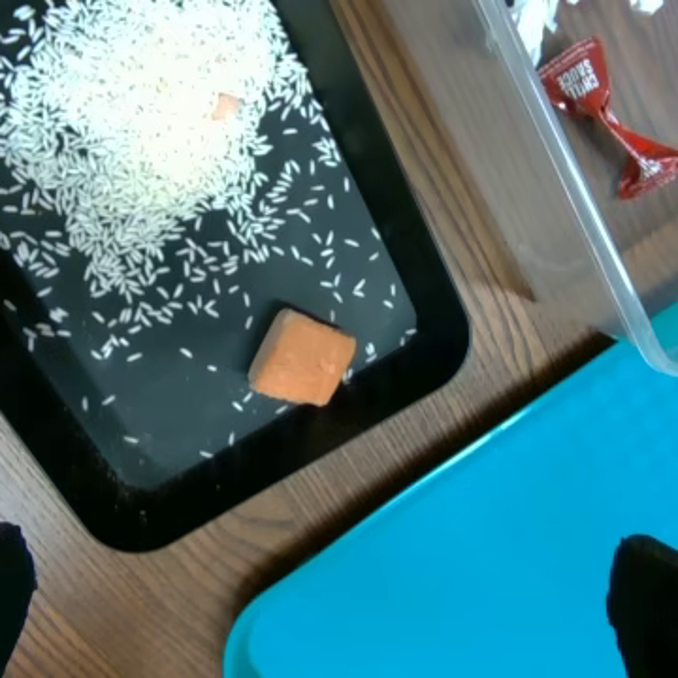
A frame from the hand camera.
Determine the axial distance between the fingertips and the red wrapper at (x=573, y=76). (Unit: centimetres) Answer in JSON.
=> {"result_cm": 23.2}
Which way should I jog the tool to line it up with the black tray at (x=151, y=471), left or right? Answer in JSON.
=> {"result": "left"}
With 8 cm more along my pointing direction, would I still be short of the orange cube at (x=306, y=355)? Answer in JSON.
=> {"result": true}
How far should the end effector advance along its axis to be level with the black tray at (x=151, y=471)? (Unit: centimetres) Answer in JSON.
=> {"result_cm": 16.5}
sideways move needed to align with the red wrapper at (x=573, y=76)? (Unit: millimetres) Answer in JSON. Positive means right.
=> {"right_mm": 115}
